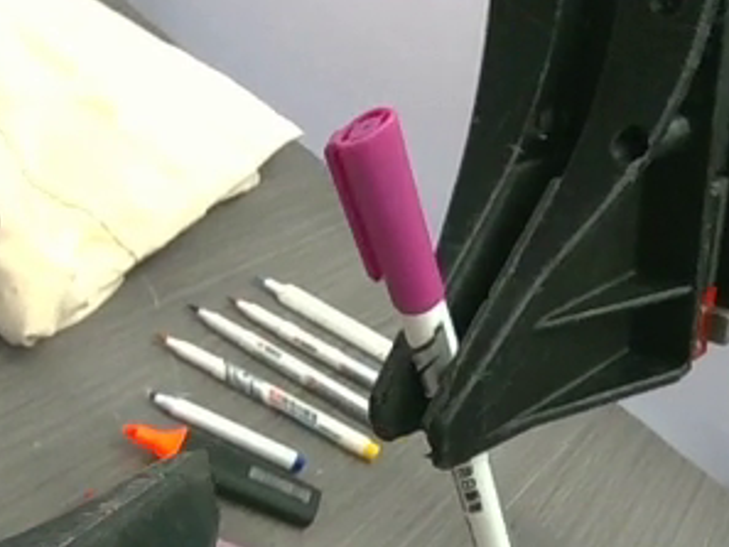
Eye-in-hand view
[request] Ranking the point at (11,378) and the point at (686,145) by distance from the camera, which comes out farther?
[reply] The point at (11,378).
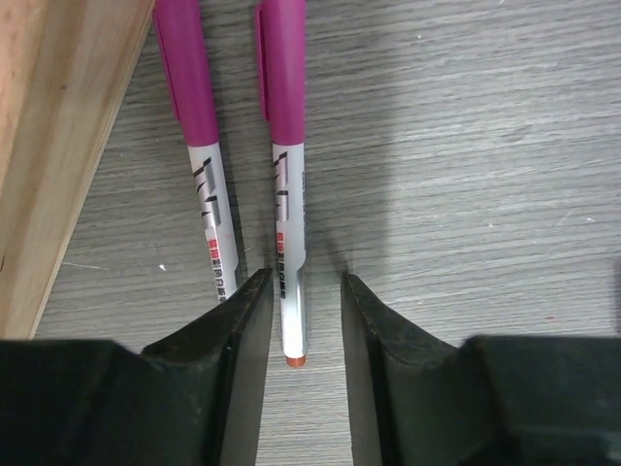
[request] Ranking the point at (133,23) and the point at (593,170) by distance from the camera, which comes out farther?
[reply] The point at (593,170).
